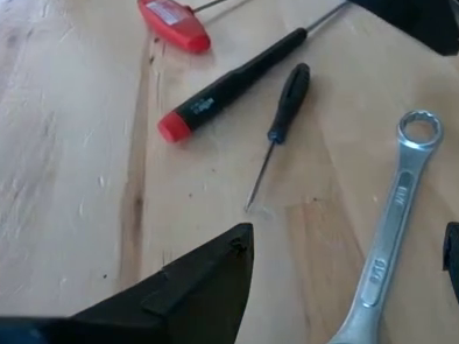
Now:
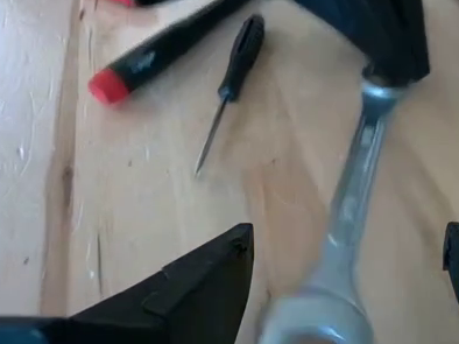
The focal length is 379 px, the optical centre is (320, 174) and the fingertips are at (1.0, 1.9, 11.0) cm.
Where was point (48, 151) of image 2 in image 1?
[122, 181]
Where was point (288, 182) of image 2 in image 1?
[327, 221]
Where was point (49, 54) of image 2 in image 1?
[124, 94]
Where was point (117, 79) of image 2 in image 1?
[180, 121]
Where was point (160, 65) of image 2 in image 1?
[217, 109]
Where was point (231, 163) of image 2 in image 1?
[277, 200]
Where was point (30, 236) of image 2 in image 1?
[108, 254]
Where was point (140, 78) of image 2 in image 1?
[200, 120]
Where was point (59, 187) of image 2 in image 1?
[132, 213]
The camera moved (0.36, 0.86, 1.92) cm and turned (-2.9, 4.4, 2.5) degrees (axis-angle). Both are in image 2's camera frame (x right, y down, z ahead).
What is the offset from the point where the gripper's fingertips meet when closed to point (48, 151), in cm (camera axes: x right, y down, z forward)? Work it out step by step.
Match in image 1: (122, 181)
Lens distortion: small, but there's too little parallax to triangulate reliably
Depth: about 15.5 cm
Right of the camera: about -11.3 cm
Down from the camera: about -1.0 cm
Offset = (right, down, depth) - fingertips = (-11.3, -1.0, 15.5) - (1.0, 1.9, 11.0) = (-12.3, -2.9, 4.5) cm
Between the fingers? no
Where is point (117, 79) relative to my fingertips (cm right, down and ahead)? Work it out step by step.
Match in image 1: (180, 121)
Lens distortion: small
Without the rotation = (180, 121) rotated by (2.9, -4.4, -2.5) degrees = (142, 106)
Shift in y = 106 - 79 = 27 px
Pixels from centre = 106 - 174 = -68 px
Depth = (focal length * move down - pixels from centre * move ahead) / shift = (379 * 0.86 - (-68) * 1.92) / 27 = (325.94 - (-130.56)) / 27 = 456.5 / 27 = 16.9 cm
Right of the camera: about -9.2 cm
Down from the camera: about -4.3 cm
Offset = (right, down, depth) - fingertips = (-9.2, -4.3, 16.9) - (1.0, 1.9, 11.0) = (-10.2, -6.2, 5.9) cm
Between the fingers? no
